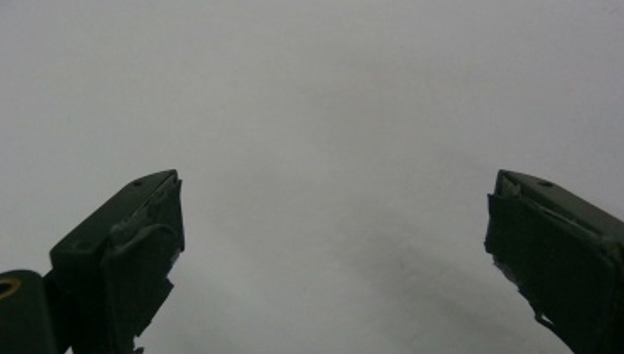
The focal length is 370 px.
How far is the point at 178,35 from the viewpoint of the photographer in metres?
0.22

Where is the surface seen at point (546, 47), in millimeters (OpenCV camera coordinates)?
(106, -59, 169)

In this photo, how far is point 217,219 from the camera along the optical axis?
0.528ft

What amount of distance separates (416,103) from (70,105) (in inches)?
7.63

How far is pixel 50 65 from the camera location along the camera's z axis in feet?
0.76

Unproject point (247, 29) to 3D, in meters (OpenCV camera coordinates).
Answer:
(-0.038, -0.086, 0.213)

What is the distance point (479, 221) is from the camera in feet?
0.46

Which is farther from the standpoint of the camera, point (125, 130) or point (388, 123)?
point (125, 130)

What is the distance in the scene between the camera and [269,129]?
178mm

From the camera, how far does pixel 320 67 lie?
0.19 meters

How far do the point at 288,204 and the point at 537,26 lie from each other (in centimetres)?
14.4

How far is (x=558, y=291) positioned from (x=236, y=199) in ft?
0.40

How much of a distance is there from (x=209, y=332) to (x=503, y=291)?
0.349 feet

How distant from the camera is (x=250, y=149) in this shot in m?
0.17

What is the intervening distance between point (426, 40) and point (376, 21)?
0.03m

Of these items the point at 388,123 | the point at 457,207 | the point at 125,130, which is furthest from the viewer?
the point at 125,130

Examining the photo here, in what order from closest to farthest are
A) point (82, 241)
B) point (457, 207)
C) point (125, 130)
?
point (82, 241) < point (457, 207) < point (125, 130)

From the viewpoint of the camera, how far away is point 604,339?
6.5cm

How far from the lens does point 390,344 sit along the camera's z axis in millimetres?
127

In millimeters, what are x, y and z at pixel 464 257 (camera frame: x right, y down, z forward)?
(55, 29, 135)

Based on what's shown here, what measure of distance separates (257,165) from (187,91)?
0.07 m

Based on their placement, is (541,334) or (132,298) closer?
(132,298)
